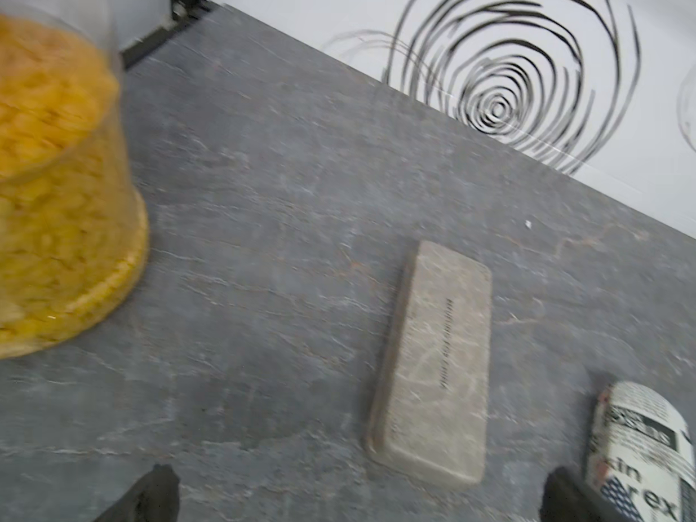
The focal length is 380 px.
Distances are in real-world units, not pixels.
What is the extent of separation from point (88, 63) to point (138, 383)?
0.514 feet

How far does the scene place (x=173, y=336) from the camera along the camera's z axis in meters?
0.242

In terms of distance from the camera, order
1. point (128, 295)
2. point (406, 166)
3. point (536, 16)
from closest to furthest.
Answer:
point (128, 295)
point (406, 166)
point (536, 16)

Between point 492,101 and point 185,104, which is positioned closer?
point 185,104

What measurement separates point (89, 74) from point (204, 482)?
0.195 m

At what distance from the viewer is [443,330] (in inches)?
10.16

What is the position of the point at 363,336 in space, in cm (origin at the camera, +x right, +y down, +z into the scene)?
(1.2, 5.2, 27.7)

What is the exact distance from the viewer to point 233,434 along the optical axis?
221 millimetres

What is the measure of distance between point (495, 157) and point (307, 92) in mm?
242

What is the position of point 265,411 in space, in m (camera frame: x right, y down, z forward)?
(-0.050, 0.086, 0.232)

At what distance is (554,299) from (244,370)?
0.972 ft

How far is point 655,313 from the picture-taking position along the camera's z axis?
396 millimetres

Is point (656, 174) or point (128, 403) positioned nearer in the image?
point (128, 403)

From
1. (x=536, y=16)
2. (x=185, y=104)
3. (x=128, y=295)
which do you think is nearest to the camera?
(x=128, y=295)

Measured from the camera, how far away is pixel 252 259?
0.289m

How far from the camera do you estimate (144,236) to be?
0.247 m

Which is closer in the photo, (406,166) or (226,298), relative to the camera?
(226,298)

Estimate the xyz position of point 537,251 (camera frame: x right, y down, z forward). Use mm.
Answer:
(202, -9, 395)

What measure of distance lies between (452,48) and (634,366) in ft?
1.307

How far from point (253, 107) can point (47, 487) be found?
0.323 metres

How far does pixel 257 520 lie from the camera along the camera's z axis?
20.2 centimetres

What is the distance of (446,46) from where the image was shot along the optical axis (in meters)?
0.483

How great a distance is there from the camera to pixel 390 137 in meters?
0.432
